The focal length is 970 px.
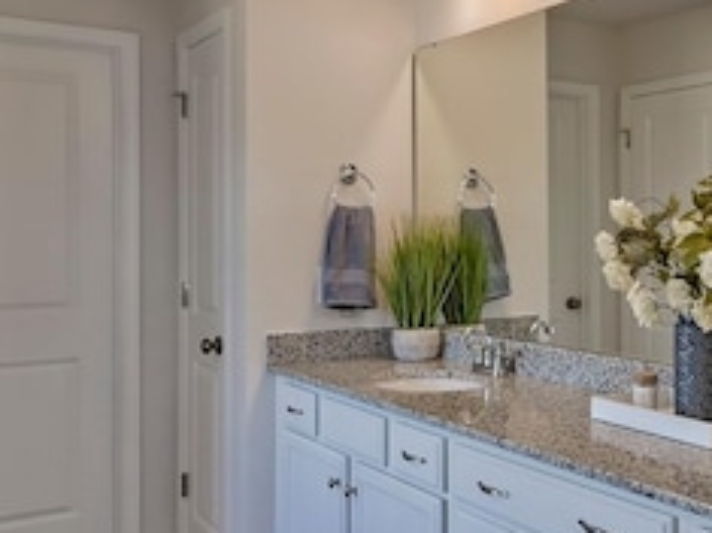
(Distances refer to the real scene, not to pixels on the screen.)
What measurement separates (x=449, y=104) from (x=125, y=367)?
1.58 metres

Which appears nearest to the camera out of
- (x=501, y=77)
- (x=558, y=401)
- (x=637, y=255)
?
(x=637, y=255)

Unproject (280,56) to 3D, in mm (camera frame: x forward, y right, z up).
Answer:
(3219, -223, 673)

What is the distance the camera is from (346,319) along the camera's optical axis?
11.0 feet

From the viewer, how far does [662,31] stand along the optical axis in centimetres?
236

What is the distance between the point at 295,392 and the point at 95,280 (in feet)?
3.72

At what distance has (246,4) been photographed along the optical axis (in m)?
3.19

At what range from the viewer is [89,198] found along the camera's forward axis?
381 cm

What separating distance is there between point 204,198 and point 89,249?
1.70 ft

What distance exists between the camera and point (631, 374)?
243 cm

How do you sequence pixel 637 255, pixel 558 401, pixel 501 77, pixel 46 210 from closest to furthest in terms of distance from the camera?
pixel 637 255 < pixel 558 401 < pixel 501 77 < pixel 46 210

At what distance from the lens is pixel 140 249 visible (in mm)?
3858

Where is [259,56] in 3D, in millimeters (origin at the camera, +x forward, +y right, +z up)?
(3189, -286, 663)

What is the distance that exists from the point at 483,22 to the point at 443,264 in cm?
79

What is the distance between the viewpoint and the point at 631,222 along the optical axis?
81.0 inches

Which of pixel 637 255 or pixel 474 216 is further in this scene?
pixel 474 216

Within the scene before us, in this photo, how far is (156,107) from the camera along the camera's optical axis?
388 centimetres

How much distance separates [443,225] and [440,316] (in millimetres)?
310

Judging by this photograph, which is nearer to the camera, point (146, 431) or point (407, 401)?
point (407, 401)

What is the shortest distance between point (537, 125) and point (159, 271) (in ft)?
5.56

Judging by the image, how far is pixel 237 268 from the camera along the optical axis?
3232 mm

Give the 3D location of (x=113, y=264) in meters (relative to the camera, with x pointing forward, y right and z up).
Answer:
(3.84, -0.87, 0.00)
